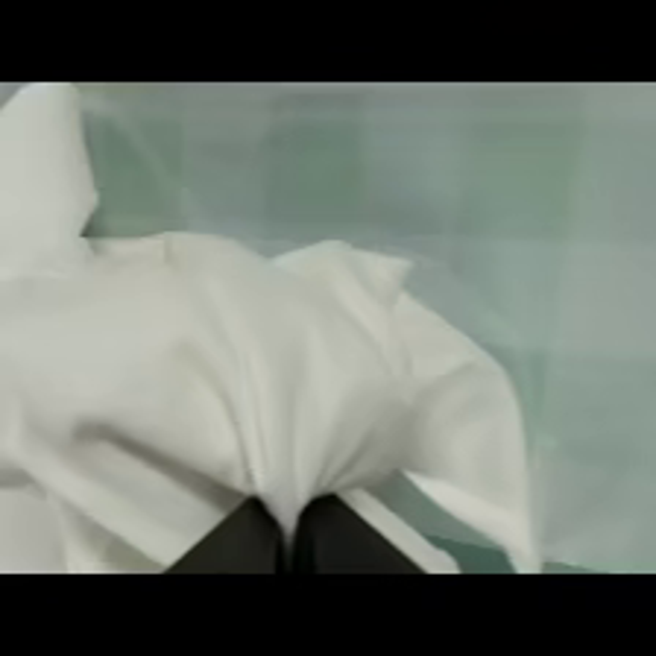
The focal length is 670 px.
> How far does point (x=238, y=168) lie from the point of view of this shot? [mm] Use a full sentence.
Measured from the camera, point (x=238, y=168) is 274 mm away.
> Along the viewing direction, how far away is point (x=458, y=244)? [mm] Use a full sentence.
Seen from the camera, point (x=458, y=244) lies at a depth of 248 mm.
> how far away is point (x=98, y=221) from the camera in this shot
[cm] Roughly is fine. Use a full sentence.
The depth of point (x=98, y=221) is 30 cm.
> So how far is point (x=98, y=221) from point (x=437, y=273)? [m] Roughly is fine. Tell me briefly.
Straight-line distance, point (x=98, y=221) to point (x=437, y=273): 0.15 m.
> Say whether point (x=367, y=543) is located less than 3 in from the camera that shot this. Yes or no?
no
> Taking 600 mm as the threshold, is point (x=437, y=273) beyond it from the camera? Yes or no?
no
